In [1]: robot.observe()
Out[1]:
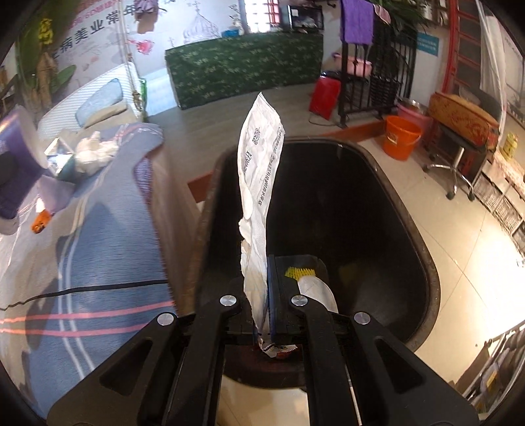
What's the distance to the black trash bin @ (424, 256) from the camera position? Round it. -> 5 inches
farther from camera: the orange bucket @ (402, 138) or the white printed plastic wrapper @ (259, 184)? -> the orange bucket
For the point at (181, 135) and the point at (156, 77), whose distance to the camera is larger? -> the point at (156, 77)
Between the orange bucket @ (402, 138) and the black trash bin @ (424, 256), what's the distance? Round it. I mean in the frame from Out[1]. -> 51 inches
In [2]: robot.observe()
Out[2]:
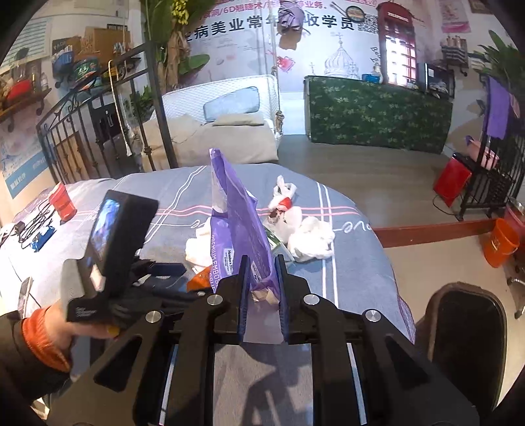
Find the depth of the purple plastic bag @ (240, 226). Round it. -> 5 inches
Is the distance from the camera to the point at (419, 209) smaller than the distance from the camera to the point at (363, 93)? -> yes
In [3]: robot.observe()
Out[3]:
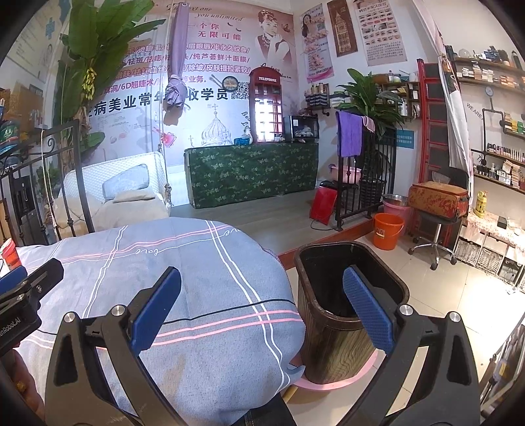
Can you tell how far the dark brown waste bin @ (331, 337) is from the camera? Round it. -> 11 inches
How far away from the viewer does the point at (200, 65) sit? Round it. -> 83 inches
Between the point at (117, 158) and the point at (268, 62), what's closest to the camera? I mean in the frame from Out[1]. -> the point at (117, 158)
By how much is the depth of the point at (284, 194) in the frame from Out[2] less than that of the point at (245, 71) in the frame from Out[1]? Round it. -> 56 inches
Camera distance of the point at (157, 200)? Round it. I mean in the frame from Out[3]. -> 56 inches
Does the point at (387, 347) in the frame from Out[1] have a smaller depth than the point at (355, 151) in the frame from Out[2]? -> yes
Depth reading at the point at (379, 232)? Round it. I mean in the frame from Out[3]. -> 58 inches
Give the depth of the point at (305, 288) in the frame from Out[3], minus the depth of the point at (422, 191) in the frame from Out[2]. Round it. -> -31 inches
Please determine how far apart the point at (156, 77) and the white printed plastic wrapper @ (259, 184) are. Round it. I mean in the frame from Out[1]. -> 99 inches
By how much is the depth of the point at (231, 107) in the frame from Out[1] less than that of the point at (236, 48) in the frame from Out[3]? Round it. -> 25 inches
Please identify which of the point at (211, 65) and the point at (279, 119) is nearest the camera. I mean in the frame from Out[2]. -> the point at (279, 119)
